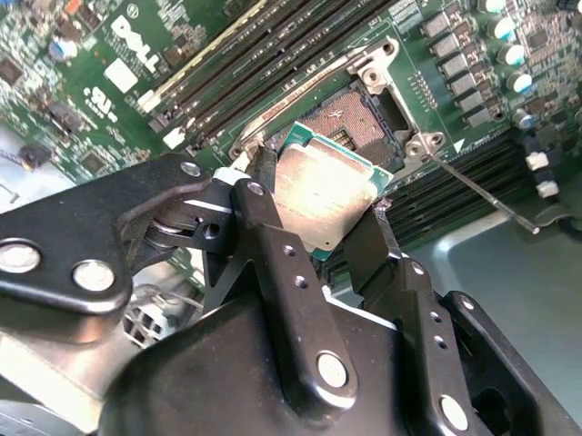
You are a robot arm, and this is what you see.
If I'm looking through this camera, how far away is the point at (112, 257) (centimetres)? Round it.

It's about 6 centimeters away.

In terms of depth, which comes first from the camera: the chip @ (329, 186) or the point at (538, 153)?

The chip @ (329, 186), I think.

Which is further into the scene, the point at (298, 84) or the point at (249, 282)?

It would be the point at (298, 84).

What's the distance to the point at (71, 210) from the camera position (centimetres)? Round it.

The depth is 7 centimeters.

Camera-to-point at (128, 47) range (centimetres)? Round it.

17 centimeters or so.

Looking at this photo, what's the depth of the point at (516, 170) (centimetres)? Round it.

20 centimeters, roughly.

